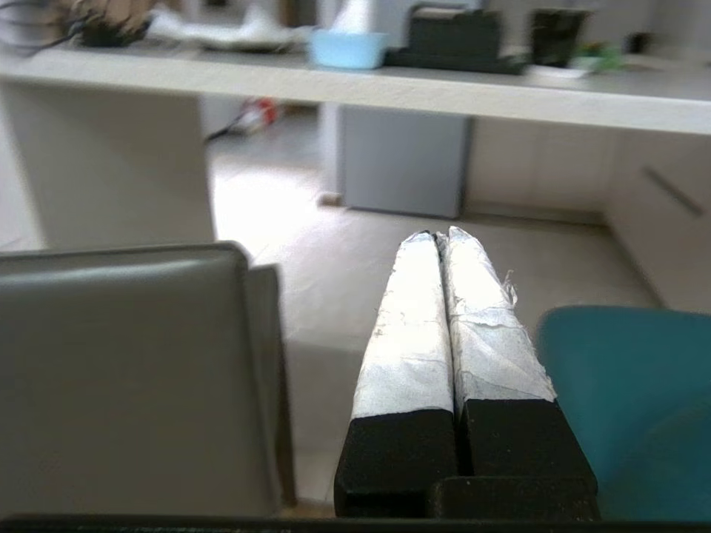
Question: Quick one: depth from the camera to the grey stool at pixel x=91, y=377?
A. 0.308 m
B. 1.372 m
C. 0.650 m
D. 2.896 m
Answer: A

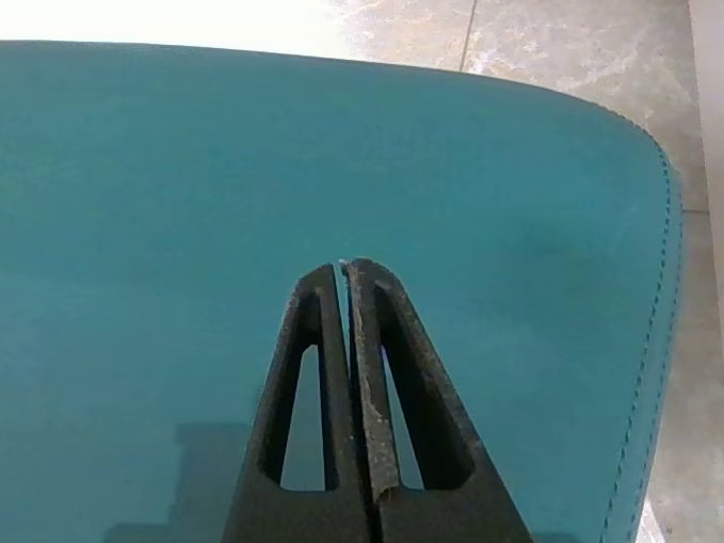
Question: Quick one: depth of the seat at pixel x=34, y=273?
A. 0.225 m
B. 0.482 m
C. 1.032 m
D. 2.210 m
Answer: A

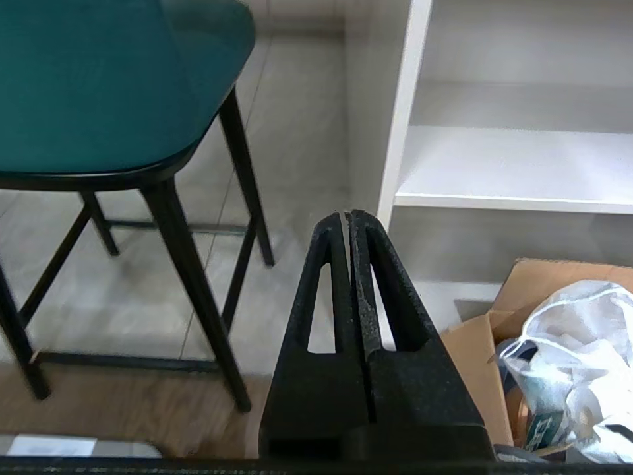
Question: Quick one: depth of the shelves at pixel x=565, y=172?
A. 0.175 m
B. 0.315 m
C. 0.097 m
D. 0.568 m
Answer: D

